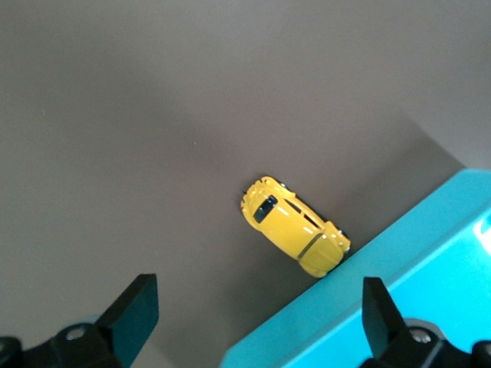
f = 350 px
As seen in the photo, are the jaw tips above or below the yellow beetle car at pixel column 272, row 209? Below.
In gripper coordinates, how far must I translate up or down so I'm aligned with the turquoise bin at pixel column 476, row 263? Down: 6.3 cm.
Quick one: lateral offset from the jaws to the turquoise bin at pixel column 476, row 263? Right: 19.7 cm.
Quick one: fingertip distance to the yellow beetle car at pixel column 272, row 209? About 14.1 cm.
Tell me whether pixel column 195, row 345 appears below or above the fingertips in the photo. Below.
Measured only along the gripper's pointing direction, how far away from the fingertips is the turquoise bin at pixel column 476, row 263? About 16.5 cm.
